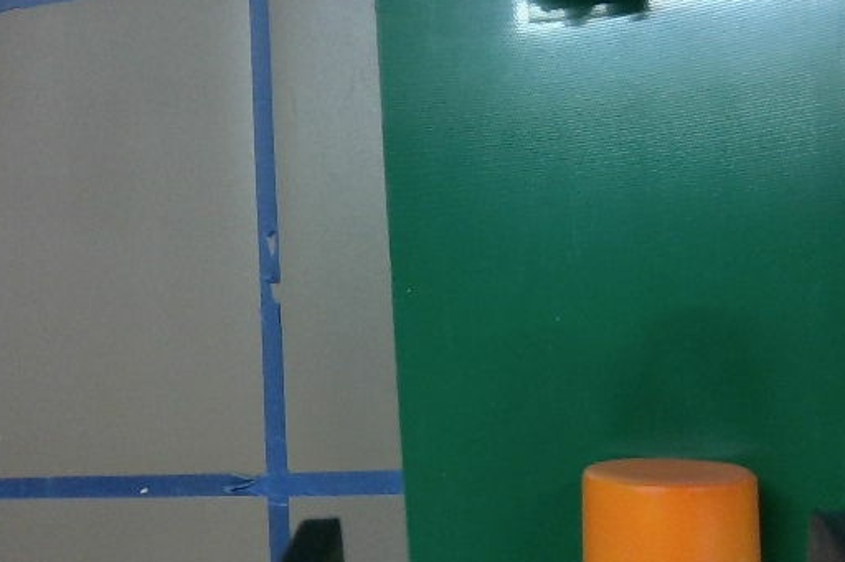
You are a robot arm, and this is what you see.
Input: What is the fingertip distance to the plain orange cylinder?
Output: 4.5 cm
